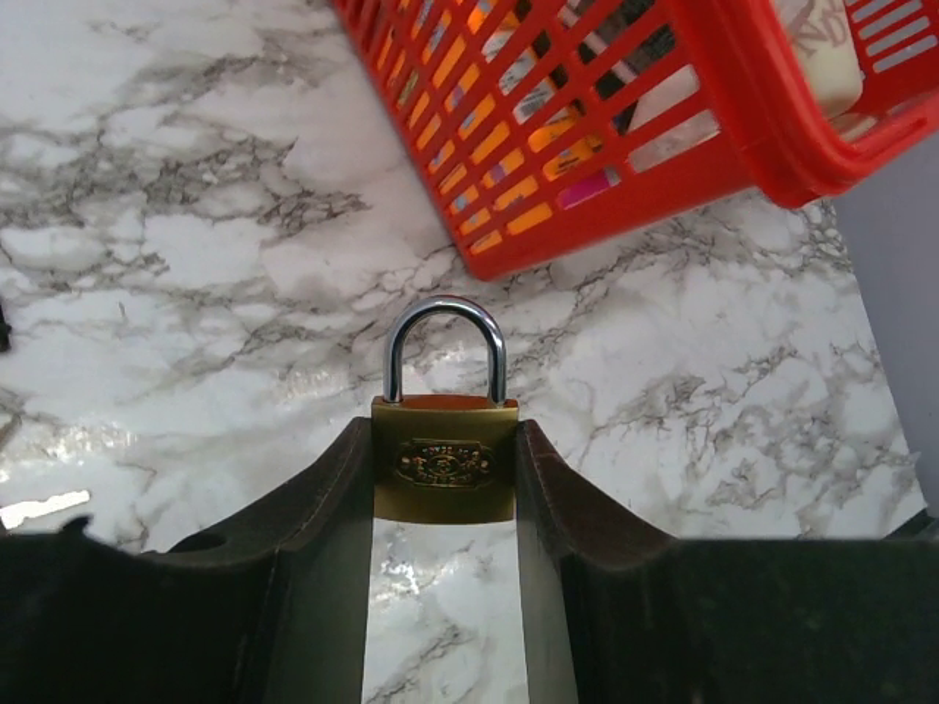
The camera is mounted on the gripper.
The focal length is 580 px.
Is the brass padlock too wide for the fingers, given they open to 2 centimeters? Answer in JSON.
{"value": true}
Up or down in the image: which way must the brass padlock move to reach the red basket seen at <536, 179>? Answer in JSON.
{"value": "up"}
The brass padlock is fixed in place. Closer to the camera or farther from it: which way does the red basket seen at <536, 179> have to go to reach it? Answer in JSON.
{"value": "closer"}
